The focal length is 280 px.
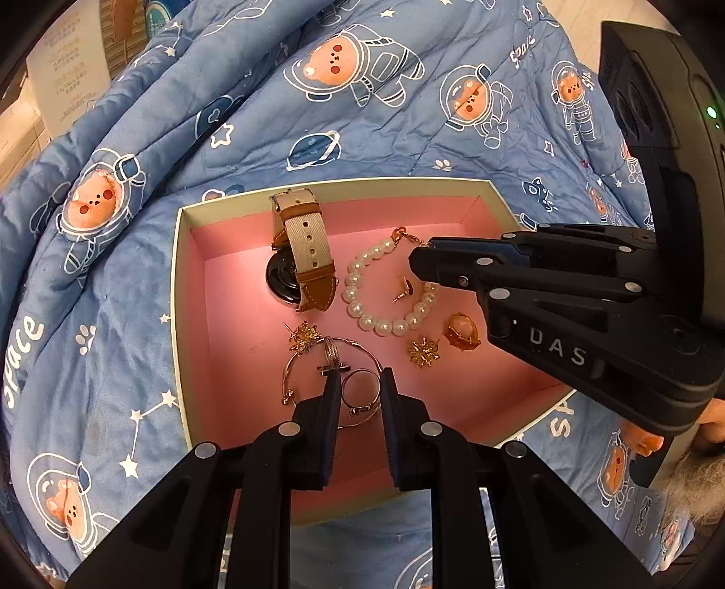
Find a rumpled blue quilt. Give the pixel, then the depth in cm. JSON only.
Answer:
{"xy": [362, 113], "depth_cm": 20.1}

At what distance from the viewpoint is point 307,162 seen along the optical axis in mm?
204

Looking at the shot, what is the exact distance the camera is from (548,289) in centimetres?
7.4

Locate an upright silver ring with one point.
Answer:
[333,356]

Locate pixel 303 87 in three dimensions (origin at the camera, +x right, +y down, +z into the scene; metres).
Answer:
(-0.044, -0.163, 0.158)

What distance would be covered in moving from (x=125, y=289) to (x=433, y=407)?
0.202 m

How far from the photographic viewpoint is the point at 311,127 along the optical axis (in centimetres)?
19.1

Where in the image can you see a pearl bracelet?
(385, 326)

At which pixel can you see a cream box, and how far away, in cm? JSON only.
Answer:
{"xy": [177, 317], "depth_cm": 9.4}

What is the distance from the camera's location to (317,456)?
0.071 meters

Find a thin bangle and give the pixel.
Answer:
(285, 375)

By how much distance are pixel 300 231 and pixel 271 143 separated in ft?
0.432

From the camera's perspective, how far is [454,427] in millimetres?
143

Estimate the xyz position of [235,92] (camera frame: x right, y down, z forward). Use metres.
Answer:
(-0.095, -0.160, 0.147)

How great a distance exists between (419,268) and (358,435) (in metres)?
0.093

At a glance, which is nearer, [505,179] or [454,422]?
[454,422]

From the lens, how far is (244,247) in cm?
15.9

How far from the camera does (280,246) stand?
162 mm

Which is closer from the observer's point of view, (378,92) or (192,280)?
(192,280)

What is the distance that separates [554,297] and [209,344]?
15.8cm

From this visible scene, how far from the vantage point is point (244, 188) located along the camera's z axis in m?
0.179

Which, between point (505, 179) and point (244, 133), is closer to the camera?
point (244, 133)

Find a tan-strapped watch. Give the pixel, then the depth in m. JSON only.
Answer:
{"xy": [303, 244], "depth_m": 0.113}
